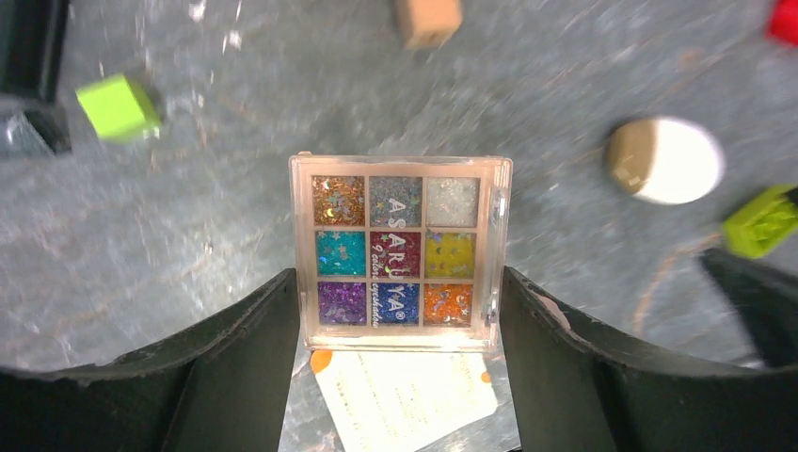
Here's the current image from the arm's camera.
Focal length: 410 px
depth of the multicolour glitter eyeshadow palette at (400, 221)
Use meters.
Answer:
0.130 meters.
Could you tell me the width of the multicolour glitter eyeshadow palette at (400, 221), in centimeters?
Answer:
6.8 centimeters.
